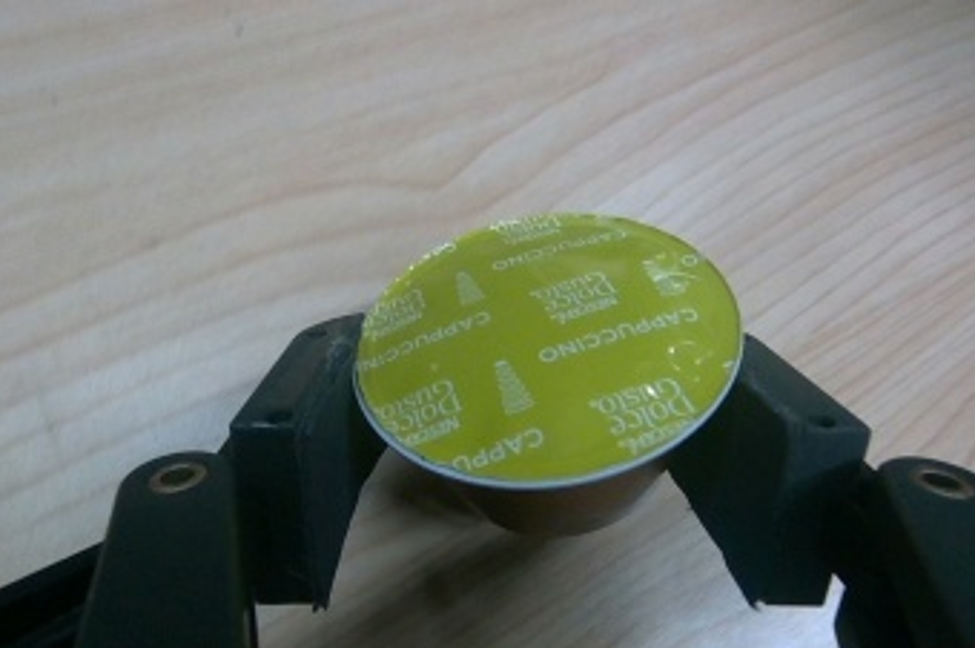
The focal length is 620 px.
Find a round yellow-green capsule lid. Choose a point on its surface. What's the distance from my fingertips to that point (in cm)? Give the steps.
Where the fingertips would meet: at (514, 385), depth ≈ 11.4 cm
Round yellow-green capsule lid: at (549, 356), depth ≈ 7.7 cm
Forward = object depth - fingertip depth = 7.7 - 11.4 = -3.7 cm
Right of the fingertips ≈ 0.1 cm
Down from the fingertips ≈ -0.6 cm
Straight-line distance = √(forward² + right² + down²) = √((-3.7)² + 0.1² + (-0.6)²) = 3.7 cm
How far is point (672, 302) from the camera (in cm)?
8.2
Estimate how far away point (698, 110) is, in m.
0.165
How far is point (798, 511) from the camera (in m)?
0.073
